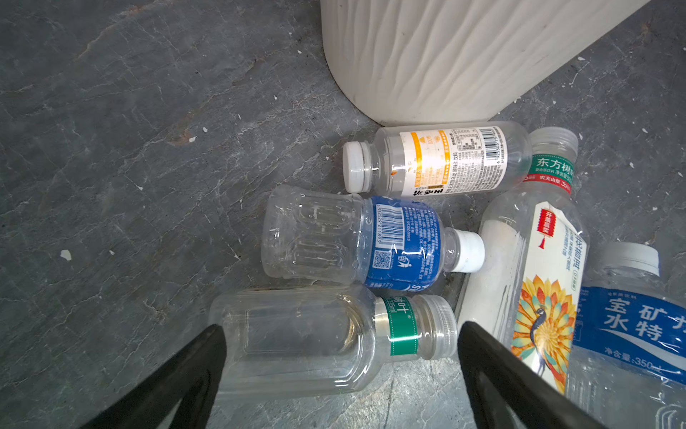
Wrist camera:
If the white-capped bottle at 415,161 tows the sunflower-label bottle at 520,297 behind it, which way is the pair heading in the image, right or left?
left
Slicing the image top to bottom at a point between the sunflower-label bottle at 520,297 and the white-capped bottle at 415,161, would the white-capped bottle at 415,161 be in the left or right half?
left
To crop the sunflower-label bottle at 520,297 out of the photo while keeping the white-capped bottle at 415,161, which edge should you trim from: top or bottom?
bottom
